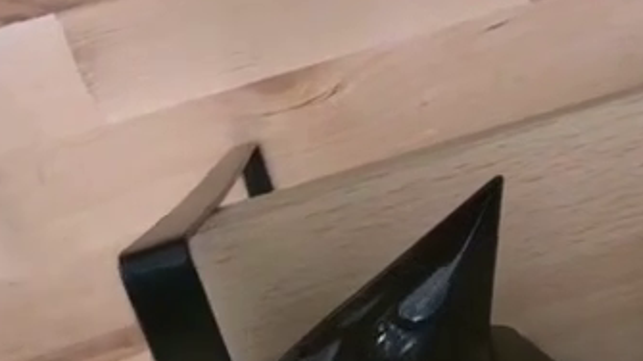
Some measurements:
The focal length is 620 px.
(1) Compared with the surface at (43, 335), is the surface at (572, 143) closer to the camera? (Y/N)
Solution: Y.
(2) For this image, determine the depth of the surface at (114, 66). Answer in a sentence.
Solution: From the lens, the surface at (114, 66) is about 27.4 cm away.
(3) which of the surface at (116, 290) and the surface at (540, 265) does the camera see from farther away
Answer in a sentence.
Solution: Of the surface at (116, 290) and the surface at (540, 265), the more remote from the camera is the surface at (116, 290).
